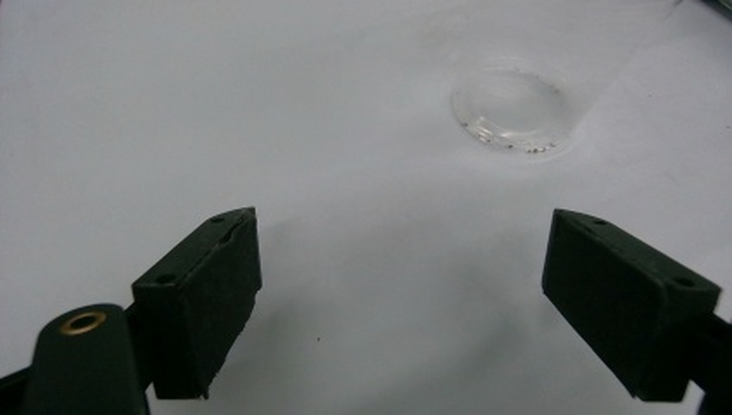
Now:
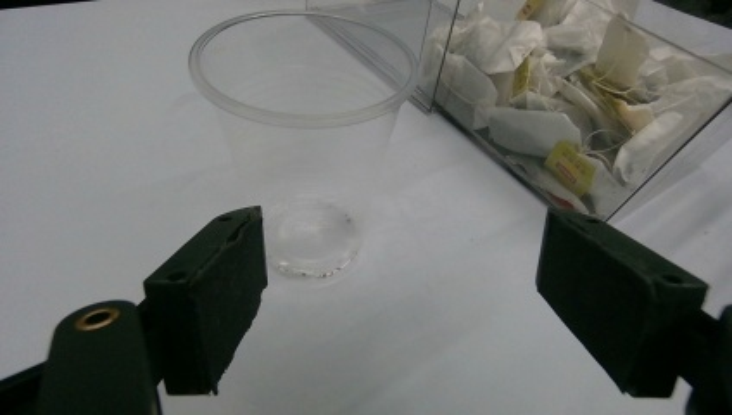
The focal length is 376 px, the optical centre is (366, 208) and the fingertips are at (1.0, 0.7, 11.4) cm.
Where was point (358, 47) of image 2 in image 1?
out of view
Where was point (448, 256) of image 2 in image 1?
[694, 144]
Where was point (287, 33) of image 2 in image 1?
out of view
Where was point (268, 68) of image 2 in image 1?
out of view
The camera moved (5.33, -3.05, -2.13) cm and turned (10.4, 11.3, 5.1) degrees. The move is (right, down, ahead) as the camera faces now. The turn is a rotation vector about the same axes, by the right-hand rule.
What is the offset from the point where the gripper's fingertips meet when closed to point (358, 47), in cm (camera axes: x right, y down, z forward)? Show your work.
In image 1: out of view, so can't triangulate
Estimated depth: about 14.3 cm
Right of the camera = (x - centre x) * depth / focal length = (358 - 366) * 14.3 / 376 = -0.3 cm
Down from the camera = (y - centre y) * depth / focal length = (47 - 208) * 14.3 / 376 = -6.1 cm
From the fingertips = (right, down, depth) - fingertips = (-0.3, -6.1, 14.3) - (1.0, 0.7, 11.4) = (-1.3, -6.8, 2.9) cm
Between the fingers? no
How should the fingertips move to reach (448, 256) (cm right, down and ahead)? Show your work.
In image 1: (694, 144)
Lens distortion: small
Without the rotation = (694, 144) rotated by (-10.4, -11.3, -5.1) degrees = (574, 195)
Shift in x = 574 - 448 = 126 px
Pixels from centre = 574 - 366 = 208 px
Depth = (focal length * move right - pixels from centre * move ahead) / shift = (376 * 5.33 - 208 * (-2.13)) / 126 = (2004.08 - (-443.04)) / 126 = 2447.12 / 126 = 19.4 cm
Right of the camera = (x - centre x) * depth / focal length = (448 - 366) * 19.4 / 376 = 4.2 cm
Down from the camera = (y - centre y) * depth / focal length = (256 - 208) * 19.4 / 376 = 2.5 cm
From the fingertips = (right, down, depth) - fingertips = (4.2, 2.5, 19.4) - (1.0, 0.7, 11.4) = (3.2, 1.8, 8.0) cm
Between the fingers? no
